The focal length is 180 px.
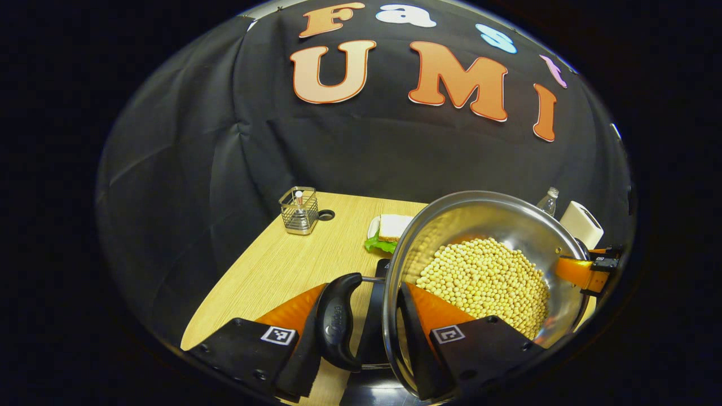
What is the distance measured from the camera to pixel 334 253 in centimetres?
40.2

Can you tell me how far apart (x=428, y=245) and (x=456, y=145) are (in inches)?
21.08

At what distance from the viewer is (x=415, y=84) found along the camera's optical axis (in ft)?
1.44

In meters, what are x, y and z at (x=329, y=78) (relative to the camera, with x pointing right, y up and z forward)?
(-0.106, 0.489, 0.463)

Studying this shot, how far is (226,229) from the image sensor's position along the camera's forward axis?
1.897 feet

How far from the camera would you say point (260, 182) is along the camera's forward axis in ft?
2.22

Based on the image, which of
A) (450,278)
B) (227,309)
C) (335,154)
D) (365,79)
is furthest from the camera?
(335,154)

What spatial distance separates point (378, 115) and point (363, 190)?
34.3cm

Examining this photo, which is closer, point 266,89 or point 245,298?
point 245,298

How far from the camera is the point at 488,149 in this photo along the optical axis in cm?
51.7

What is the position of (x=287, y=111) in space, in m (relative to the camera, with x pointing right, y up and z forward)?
(-0.280, 0.404, 0.564)

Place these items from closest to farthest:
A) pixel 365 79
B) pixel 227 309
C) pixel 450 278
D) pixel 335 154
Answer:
pixel 450 278 → pixel 227 309 → pixel 365 79 → pixel 335 154

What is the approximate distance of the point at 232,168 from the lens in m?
0.56

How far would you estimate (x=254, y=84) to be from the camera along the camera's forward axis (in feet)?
1.51

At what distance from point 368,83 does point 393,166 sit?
35.5 cm

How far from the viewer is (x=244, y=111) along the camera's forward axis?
51.2 cm

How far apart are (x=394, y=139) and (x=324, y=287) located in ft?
1.91

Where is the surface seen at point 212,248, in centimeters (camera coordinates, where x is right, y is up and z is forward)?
(-59.3, -20.0, 52.0)

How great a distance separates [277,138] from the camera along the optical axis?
646mm

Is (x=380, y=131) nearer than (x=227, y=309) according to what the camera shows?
No

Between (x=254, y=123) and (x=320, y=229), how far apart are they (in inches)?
21.79

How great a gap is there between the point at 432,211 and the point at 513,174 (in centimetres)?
64.3

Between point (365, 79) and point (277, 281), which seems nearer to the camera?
point (277, 281)
